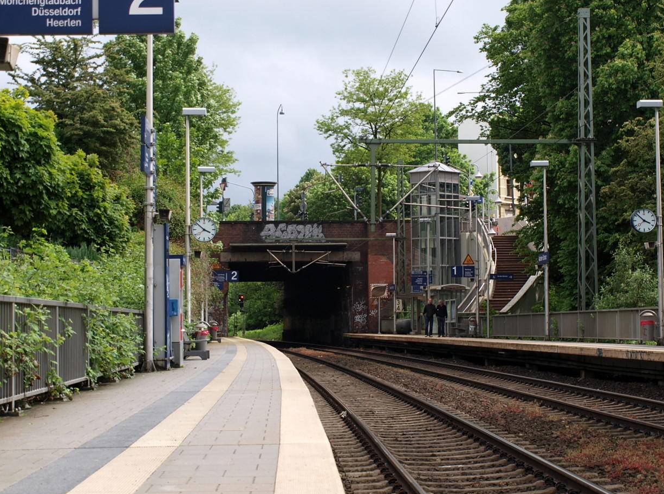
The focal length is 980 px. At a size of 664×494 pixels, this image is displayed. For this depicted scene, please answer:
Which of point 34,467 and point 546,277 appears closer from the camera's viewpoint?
point 34,467

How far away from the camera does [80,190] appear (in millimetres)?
30221

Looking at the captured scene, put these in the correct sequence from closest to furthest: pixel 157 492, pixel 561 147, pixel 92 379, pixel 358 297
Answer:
pixel 157 492
pixel 92 379
pixel 561 147
pixel 358 297

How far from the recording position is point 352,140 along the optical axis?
70019mm

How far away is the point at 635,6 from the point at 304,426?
102ft

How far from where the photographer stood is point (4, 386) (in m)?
11.0

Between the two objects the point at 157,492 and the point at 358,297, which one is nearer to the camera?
the point at 157,492

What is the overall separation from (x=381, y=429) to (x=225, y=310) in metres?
51.5

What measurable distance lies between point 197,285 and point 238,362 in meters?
18.1

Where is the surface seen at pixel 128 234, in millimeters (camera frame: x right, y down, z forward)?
(-6766, -415, 32638)

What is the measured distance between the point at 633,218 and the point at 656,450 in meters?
18.7

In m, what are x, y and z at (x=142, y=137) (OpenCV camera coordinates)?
(-4.03, -2.33, 20.86)

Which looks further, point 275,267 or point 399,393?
point 275,267

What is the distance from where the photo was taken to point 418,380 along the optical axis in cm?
2184

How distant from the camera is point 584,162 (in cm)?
3286

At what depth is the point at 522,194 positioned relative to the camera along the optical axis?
4337cm

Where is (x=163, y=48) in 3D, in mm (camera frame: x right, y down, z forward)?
(-9438, -11123, 54812)

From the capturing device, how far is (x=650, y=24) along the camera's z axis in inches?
1434

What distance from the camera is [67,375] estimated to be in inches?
547

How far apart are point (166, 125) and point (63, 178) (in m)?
25.3

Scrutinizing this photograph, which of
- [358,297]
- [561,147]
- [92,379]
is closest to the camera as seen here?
[92,379]

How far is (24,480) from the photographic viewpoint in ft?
23.0

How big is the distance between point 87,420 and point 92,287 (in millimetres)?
5568
